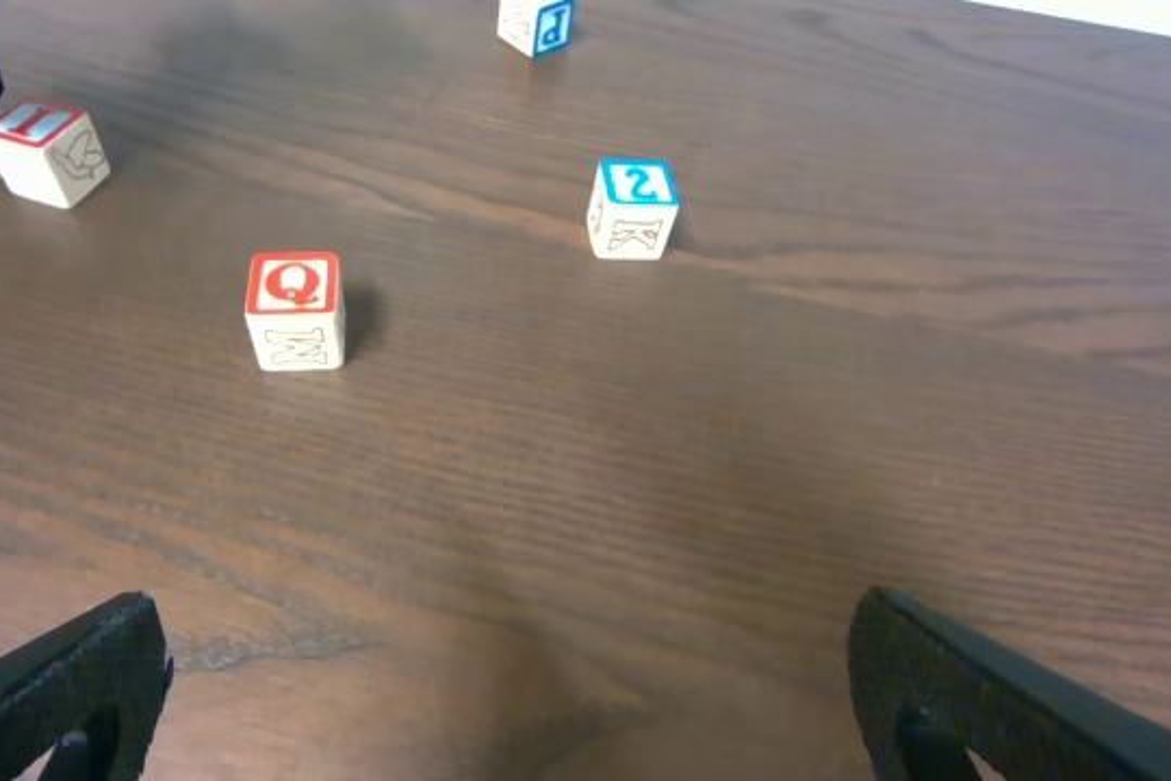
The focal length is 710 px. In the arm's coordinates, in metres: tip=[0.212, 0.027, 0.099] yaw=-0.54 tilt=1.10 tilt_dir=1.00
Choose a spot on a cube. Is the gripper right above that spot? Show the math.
Cube: at (42, 144)
Where the gripper would land: below the image
Offset right in the image ~ -0.178 m
Offset up in the image ~ 0.213 m
Image right, in the arm's axes = (cos(yaw), sin(yaw)) = (cos(-0.54), sin(-0.54)) = (0.858, -0.514)
Image up, in the arm's axes = (-sin(yaw), cos(yaw)) = (0.514, 0.858)
Move = offset right * image right + offset up * image up = -0.178 * (0.858, -0.514) + 0.213 * (0.514, 0.858) = (-0.043, 0.274) m
Target = tip + move = (0.212, 0.027) + (-0.043, 0.274) = (0.169, 0.301) m
Distance to move = sqrt((-0.043)**2 + 0.274**2) = 0.277 m
Lined up (within 0.02 m)? 0.277 >= 0.02, so no
